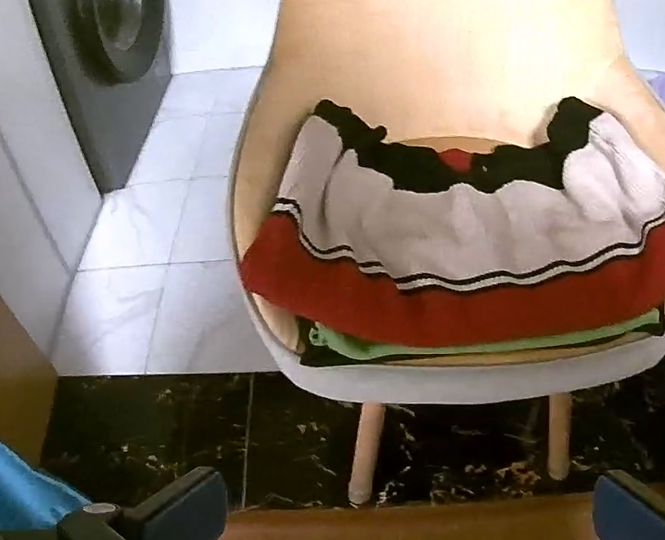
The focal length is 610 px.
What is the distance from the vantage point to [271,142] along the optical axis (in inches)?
24.78

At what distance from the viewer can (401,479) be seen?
0.944m

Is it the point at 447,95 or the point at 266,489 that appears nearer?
the point at 447,95

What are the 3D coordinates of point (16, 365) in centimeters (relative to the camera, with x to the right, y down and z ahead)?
(-58.0, 15.7, 98.9)

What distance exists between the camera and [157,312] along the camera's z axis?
1.234 meters

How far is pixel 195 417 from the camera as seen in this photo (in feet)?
3.490

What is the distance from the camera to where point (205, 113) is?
5.548 ft

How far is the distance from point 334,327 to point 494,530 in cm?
53.5

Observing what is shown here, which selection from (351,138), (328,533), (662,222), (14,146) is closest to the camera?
(662,222)

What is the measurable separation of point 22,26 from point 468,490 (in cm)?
123.1

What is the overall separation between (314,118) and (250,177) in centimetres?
11.8

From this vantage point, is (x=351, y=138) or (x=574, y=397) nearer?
(x=351, y=138)

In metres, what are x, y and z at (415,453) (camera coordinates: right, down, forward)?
(0.136, 0.305, 0.972)

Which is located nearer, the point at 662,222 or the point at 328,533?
the point at 662,222

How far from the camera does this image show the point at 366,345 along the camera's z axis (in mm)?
582

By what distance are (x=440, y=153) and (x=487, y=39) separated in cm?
17.1

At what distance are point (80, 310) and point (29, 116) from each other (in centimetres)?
43.3

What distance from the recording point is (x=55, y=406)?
1096mm

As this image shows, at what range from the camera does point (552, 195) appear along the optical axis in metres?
0.669

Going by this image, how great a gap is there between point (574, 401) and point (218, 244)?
0.819 m

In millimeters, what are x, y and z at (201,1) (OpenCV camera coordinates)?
(-433, -856, 1769)

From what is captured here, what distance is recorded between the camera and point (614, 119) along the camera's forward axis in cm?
65.4

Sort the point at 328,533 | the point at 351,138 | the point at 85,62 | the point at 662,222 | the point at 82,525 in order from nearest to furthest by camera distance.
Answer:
the point at 82,525, the point at 662,222, the point at 351,138, the point at 328,533, the point at 85,62
